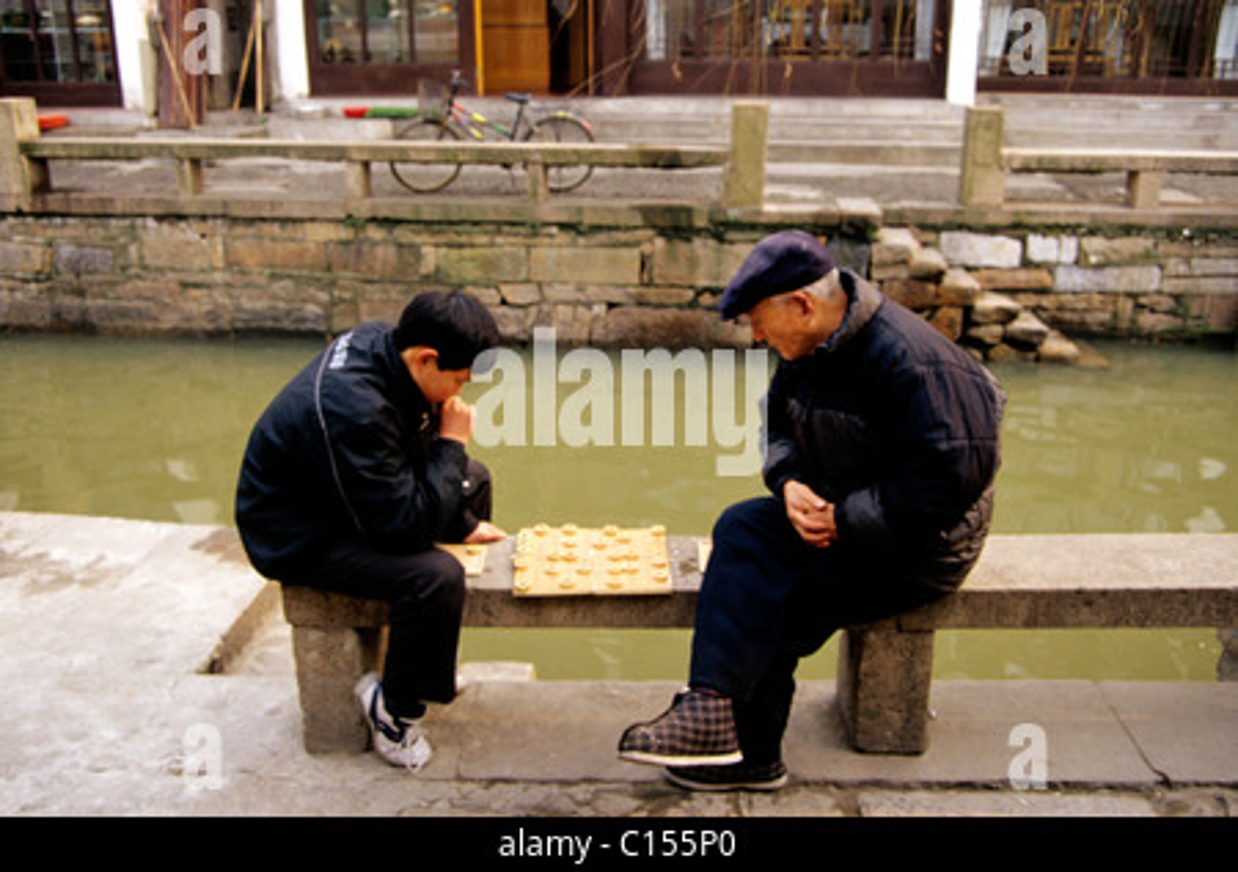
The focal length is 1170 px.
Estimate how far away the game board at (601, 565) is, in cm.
292.0
